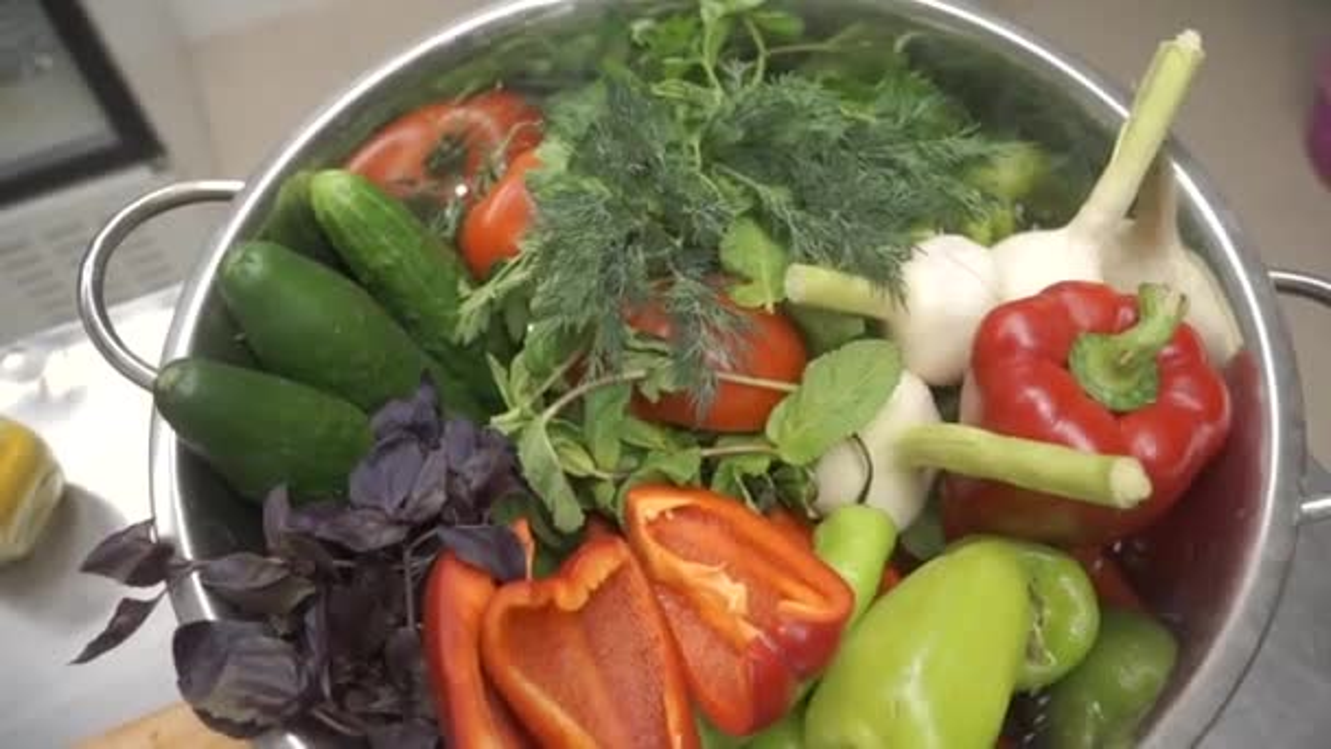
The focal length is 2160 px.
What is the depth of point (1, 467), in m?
0.825
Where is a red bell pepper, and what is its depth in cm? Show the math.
Pixel: (1091, 406)
Edges: (948, 535), (1185, 307)
Span in pixels = √((1185 - 948)² + (535 - 307)²) = 329 px
Actual span ≈ 11.0 cm
Depth = focal length × actual span / span in pixels = 2160 × 11.0 / 329 = 72.2 cm
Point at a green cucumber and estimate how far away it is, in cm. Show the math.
Pixel: (327, 331)
Edges: (222, 266), (480, 417)
Span in pixels = √((480 - 222)² + (417 - 266)²) = 299 px
Actual span ≈ 10.0 cm
Depth = focal length × actual span / span in pixels = 2160 × 10.0 / 299 = 72.2 cm
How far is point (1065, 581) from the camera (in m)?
0.734
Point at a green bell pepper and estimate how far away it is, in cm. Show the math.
Pixel: (1051, 612)
Edges: (1038, 544), (1065, 675)
Span in pixels = √((1065 - 1038)² + (675 - 544)²) = 134 px
Actual span ≈ 4.5 cm
Depth = focal length × actual span / span in pixels = 2160 × 4.5 / 134 = 72.5 cm
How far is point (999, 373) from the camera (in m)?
0.723
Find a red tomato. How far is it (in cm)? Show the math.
Pixel: (432, 130)
Edges: (349, 169), (539, 114)
Span in pixels = √((539 - 349)² + (169 - 114)²) = 198 px
Actual span ≈ 7.4 cm
Depth = focal length × actual span / span in pixels = 2160 × 7.4 / 198 = 80.7 cm
